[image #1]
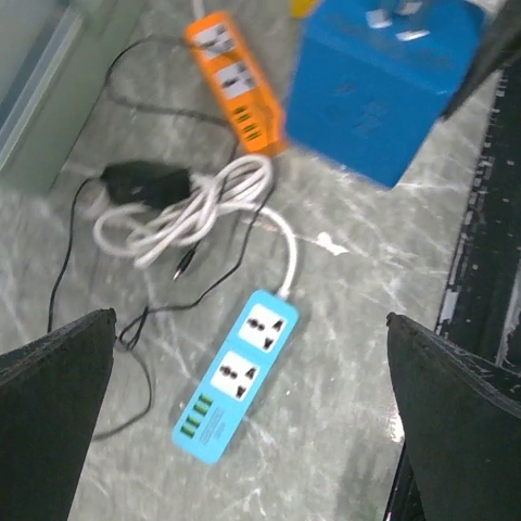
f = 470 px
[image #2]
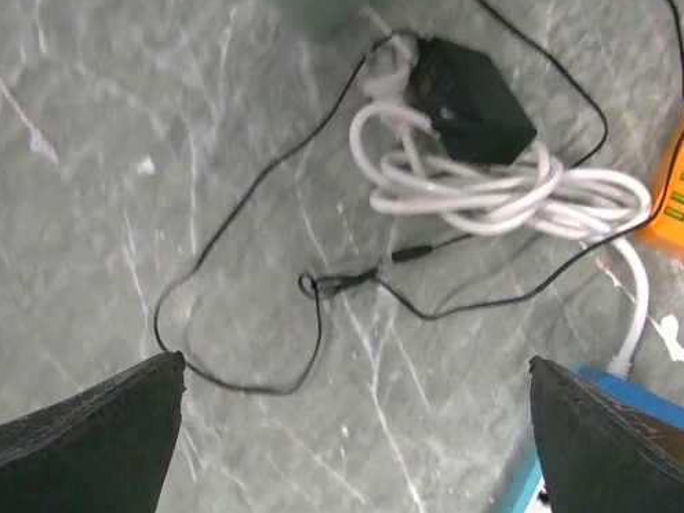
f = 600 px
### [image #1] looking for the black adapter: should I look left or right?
left

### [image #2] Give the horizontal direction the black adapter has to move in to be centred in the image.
left

